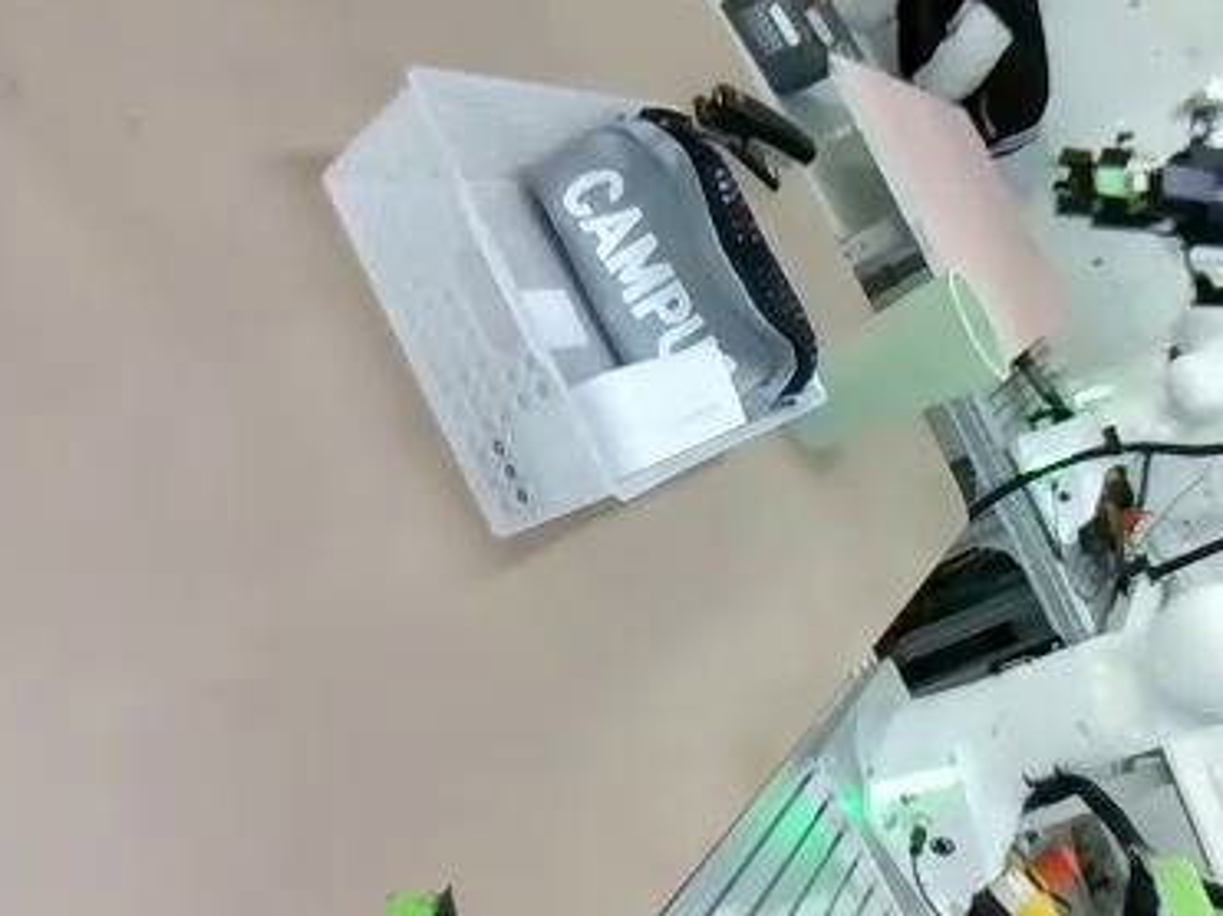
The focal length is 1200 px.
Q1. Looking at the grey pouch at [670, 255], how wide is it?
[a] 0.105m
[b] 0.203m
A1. a

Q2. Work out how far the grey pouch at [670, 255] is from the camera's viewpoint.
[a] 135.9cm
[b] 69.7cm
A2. b

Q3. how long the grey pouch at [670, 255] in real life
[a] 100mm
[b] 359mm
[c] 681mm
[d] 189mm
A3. d

